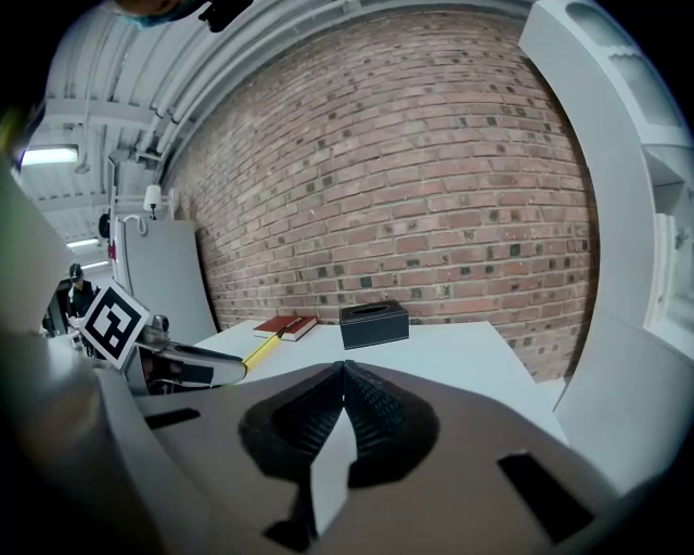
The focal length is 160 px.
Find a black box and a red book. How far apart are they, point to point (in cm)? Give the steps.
Black box: at (376, 322), depth ≈ 45.0 cm
Red book: at (295, 332), depth ≈ 57.7 cm
Offset in the image plane ≈ 28.5 cm
Depth offset = 57.7 − 45.0 = 12.7 cm
Total distance = √(offset in the image plane² + depth offset²) = √(28.5² + 12.7²) = 31.2 cm
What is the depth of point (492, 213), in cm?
39.6
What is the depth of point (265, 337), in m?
0.621
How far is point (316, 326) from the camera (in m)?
0.675
